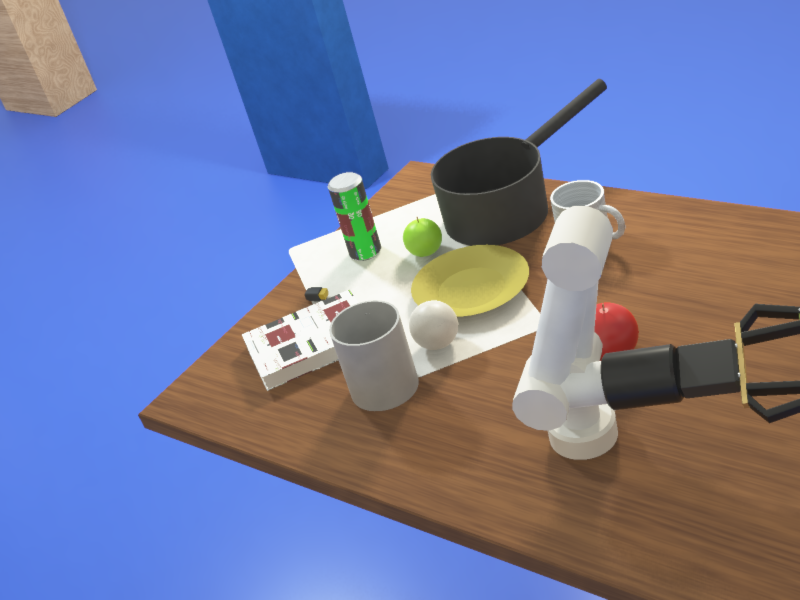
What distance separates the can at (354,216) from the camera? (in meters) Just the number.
1.65

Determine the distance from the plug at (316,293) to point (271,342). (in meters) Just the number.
0.13

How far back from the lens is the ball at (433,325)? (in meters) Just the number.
1.43

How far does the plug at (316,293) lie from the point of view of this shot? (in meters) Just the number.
1.63

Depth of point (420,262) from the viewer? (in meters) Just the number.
1.66

